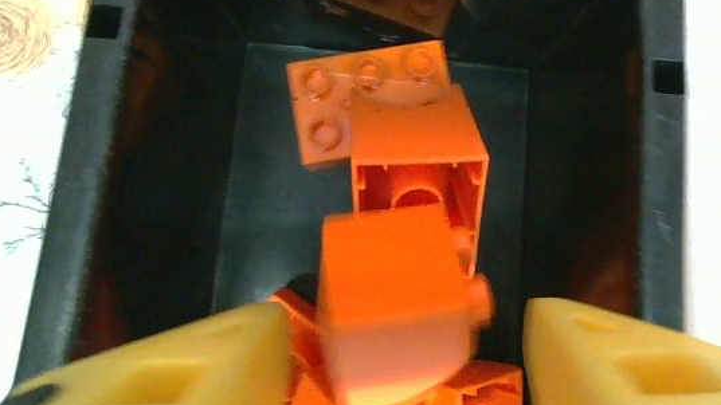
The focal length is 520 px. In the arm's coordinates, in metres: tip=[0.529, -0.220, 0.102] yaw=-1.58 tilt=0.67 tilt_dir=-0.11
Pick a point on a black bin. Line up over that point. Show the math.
Black bin: pixel (114, 78)
Going straight down, the gripper lands at: (389, 290)
Error right in the picture ≈ -0.055 m
Error up in the picture ≈ 0.045 m
Picture right, in the arm's axes = (cos(yaw), sin(yaw)) = (cos(-1.58), sin(-1.58)) = (-0.009, -1.000)
Picture up, in the arm's axes = (-sin(yaw), cos(yaw)) = (1.000, -0.009)
Move = error right · picture right + error up · picture up = -0.055 · (-0.009, -1.000) + 0.045 · (1.000, -0.009) = (0.045, 0.055) m
Target = tip + move = (0.529, -0.220) + (0.045, 0.055) = (0.574, -0.165) m
Distance to move = √(0.045² + 0.055²) = 0.071 m
Lined up to begin with (within 0.02 m)? 0.071 ≥ 0.02, so no
